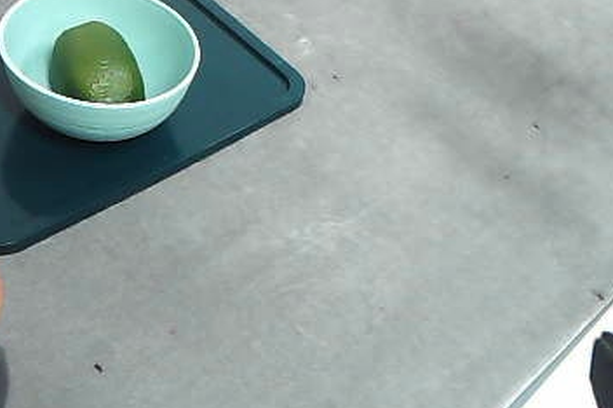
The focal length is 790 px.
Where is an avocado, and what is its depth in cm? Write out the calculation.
Location: (93, 67)
Edge pixels: (51, 61), (134, 61)
Span in the image = 134 - 51 = 83 px
Actual span ~ 5.3 cm
Distance from the camera = focal length * actual span / span in the image = 790 * 5.3 / 83 = 50.4 cm
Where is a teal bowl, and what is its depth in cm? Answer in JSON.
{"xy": [162, 44], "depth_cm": 53.7}
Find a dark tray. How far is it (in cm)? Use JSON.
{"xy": [13, 180], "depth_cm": 47.6}
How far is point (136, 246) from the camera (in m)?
0.465
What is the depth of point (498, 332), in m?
0.478
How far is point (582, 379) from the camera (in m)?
0.485
